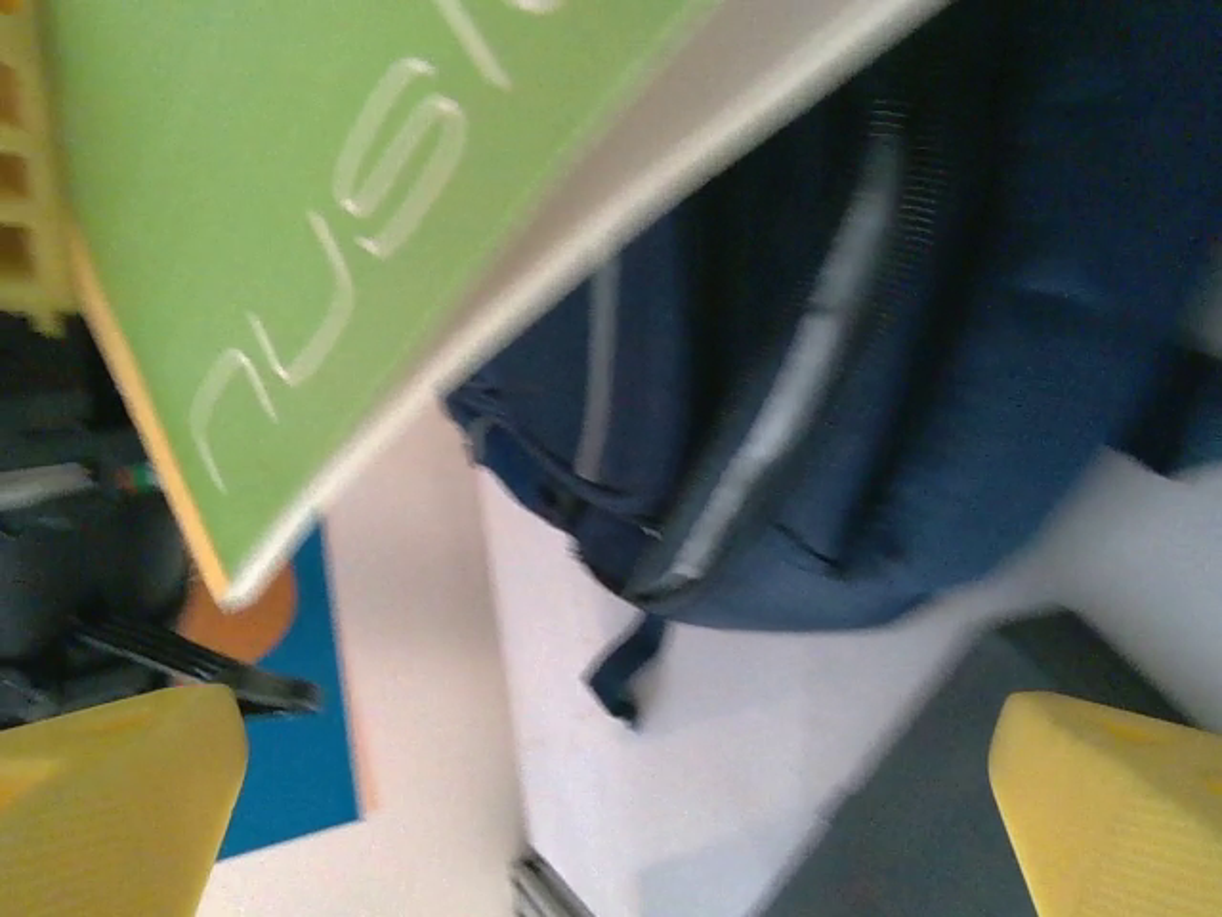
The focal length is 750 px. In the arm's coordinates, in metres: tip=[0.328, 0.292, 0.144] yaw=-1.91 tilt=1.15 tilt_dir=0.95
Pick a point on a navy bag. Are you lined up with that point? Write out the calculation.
Navy bag: pixel (842, 377)
Where the gripper would land if lowered vertically: (1212, 572)
Offset right in the picture ≈ -0.040 m
Offset up in the picture ≈ 0.038 m
Picture right, in the arm's axes = (cos(yaw), sin(yaw)) = (cos(-1.91), sin(-1.91)) = (-0.333, -0.943)
Picture up, in the arm's axes = (-sin(yaw), cos(yaw)) = (0.943, -0.333)
Move = offset right * picture right + offset up * picture up = -0.040 * (-0.333, -0.943) + 0.038 * (0.943, -0.333) = (0.049, 0.025) m
New position = tip + move = (0.328, 0.292) + (0.049, 0.025) = (0.377, 0.317) m
Distance to move = sqrt(0.049^2 + 0.025^2) = 0.055 m
Lined up (within 0.02 m)? 0.055 >= 0.02, so no
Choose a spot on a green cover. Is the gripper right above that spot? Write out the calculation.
Green cover: pixel (249, 209)
Where the gripper would land if lowered vertically: (1212, 572)
Offset right in the picture ≈ -0.031 m
Offset up in the picture ≈ 0.064 m
Picture right, in the arm's axes = (cos(yaw), sin(yaw)) = (cos(-1.91), sin(-1.91)) = (-0.333, -0.943)
Picture up, in the arm's axes = (-sin(yaw), cos(yaw)) = (0.943, -0.333)
Move = offset right * picture right + offset up * picture up = -0.031 * (-0.333, -0.943) + 0.064 * (0.943, -0.333) = (0.071, 0.008) m
New position = tip + move = (0.328, 0.292) + (0.071, 0.008) = (0.399, 0.300) m
Distance to move = sqrt(0.071^2 + 0.008^2) = 0.071 m
Lined up (within 0.02 m)? 0.071 >= 0.02, so no
